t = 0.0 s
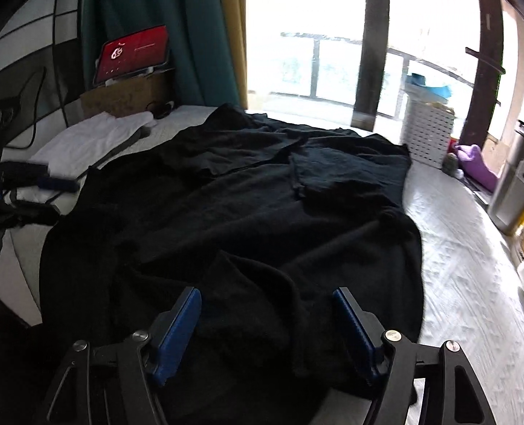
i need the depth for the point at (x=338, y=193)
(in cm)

~21 cm.

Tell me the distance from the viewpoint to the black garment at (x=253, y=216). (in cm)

~18 cm.

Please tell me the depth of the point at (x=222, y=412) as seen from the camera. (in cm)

~8 cm.

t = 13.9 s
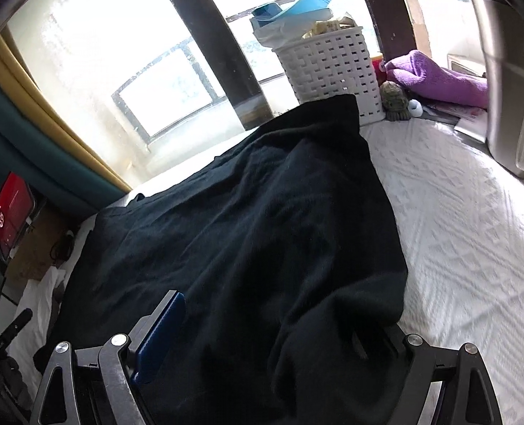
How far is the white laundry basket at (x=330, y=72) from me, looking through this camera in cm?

~19 cm.

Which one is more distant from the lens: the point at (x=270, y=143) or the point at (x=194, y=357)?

The point at (x=270, y=143).

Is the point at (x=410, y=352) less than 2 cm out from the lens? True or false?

False.

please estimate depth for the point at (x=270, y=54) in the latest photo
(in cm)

~32 cm.

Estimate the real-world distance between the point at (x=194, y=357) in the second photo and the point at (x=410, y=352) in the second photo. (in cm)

~11 cm.

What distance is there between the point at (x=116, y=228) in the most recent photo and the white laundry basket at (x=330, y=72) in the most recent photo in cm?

~32 cm.

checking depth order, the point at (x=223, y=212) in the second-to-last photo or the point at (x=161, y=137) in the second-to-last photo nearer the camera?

The point at (x=223, y=212) in the second-to-last photo.

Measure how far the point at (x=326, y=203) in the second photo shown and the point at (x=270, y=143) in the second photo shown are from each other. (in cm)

~9 cm.

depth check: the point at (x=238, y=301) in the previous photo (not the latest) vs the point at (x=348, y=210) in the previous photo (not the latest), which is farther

The point at (x=348, y=210) in the previous photo (not the latest).

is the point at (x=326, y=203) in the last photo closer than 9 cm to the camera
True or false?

False.

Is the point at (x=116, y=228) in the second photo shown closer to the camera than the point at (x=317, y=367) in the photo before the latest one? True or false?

False.

